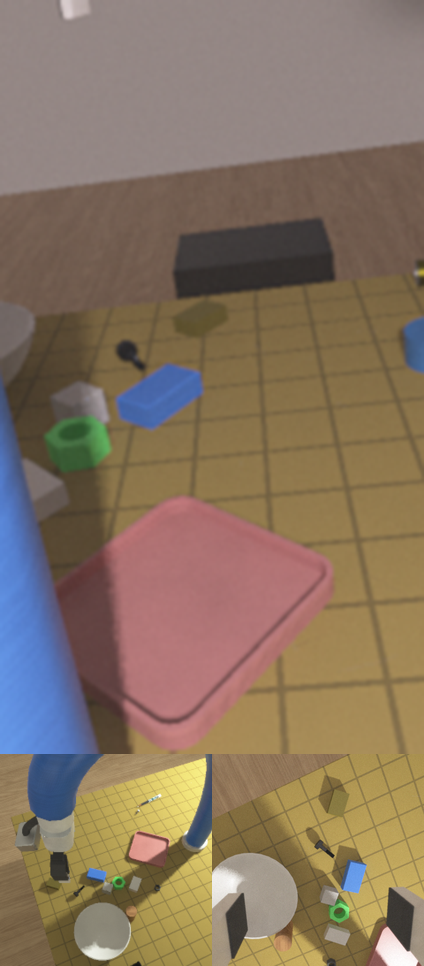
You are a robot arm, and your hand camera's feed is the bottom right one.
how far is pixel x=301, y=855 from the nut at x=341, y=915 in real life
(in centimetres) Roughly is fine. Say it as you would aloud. fifteen centimetres
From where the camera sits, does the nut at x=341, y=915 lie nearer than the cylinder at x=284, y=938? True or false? false
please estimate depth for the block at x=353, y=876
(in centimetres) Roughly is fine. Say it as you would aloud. thirty-nine centimetres
